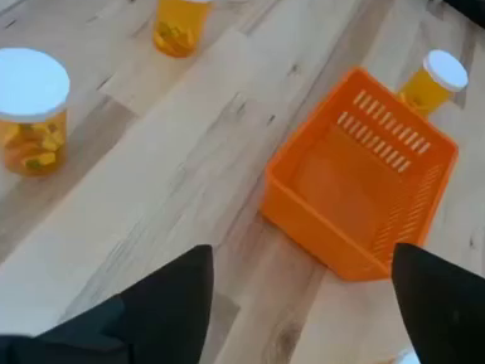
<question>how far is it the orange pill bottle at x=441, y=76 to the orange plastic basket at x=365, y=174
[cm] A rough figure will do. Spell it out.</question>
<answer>Eleven centimetres</answer>
